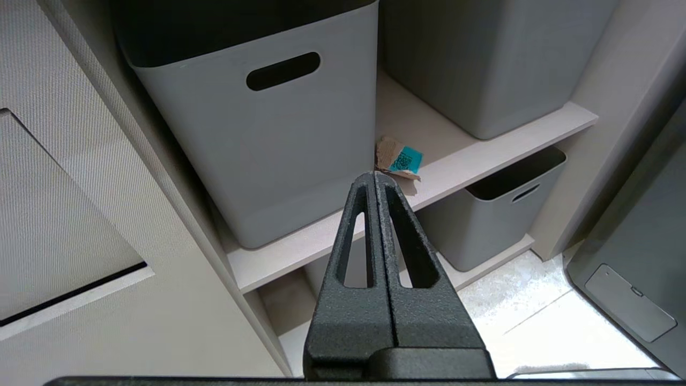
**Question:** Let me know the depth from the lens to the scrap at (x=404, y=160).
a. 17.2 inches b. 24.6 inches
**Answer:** b

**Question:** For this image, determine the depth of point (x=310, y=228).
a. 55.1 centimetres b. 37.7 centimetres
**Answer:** a

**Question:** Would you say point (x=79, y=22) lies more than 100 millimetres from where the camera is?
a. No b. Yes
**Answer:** b

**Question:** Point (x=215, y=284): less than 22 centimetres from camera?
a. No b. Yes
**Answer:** a

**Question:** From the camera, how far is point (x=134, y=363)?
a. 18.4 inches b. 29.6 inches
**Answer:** a

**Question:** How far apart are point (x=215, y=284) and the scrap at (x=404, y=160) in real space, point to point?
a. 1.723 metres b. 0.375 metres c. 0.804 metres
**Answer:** b

